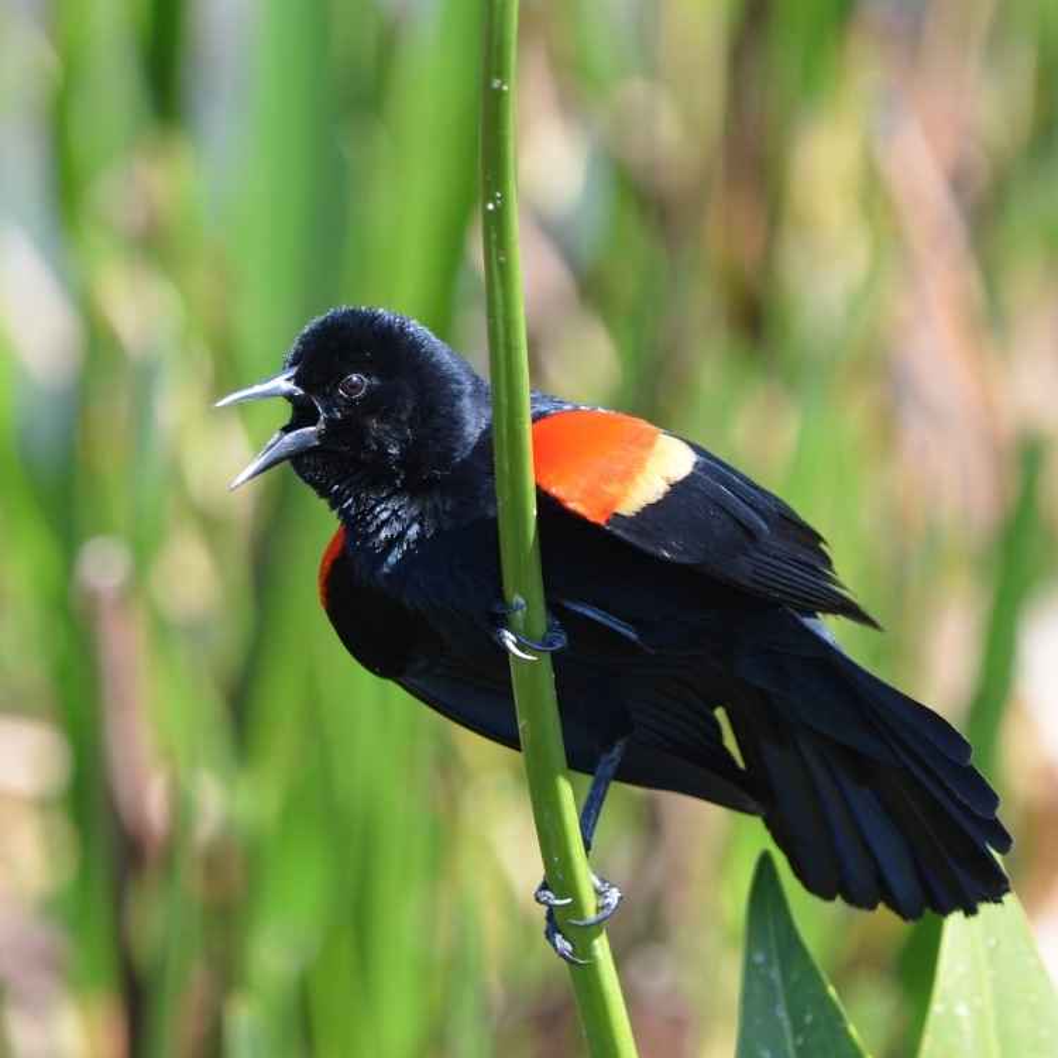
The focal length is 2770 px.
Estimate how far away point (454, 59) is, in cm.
74.9
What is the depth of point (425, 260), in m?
0.758
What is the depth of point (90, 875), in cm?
78.8
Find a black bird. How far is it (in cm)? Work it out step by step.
Position in the image: (627, 614)
Opposite edges: (277, 377), (1005, 879)
Apparent span = √((1005 - 277)² + (879 - 377)²) = 884 px
Actual span ≈ 19.0 cm
Distance = focal length × actual span / apparent span = 2770 × 19.0 / 884 = 59.5 cm
